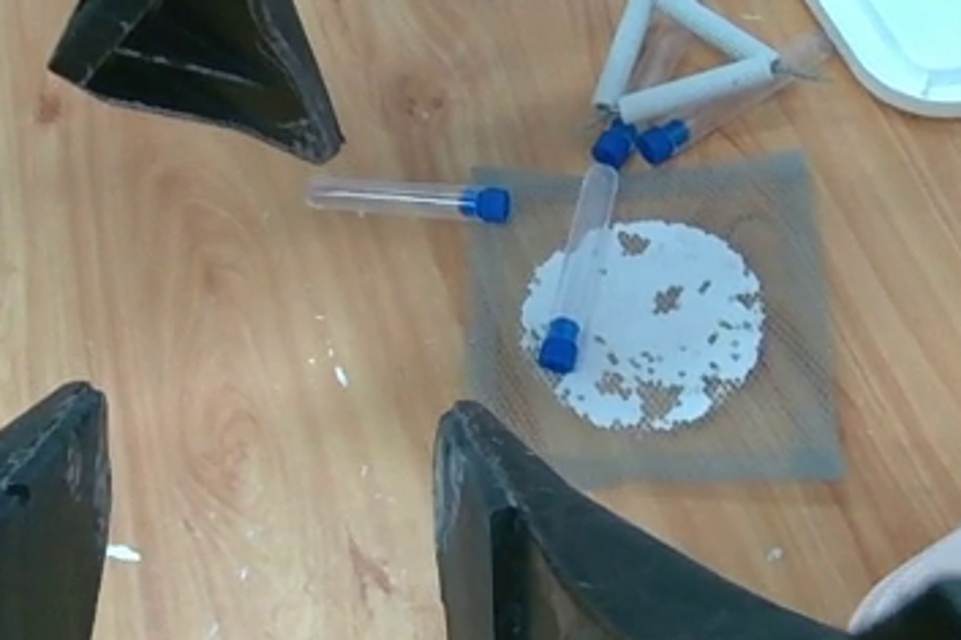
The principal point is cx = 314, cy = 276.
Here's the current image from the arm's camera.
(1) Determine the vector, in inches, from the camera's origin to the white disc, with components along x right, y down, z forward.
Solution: [5.0, 0.7, 16.1]
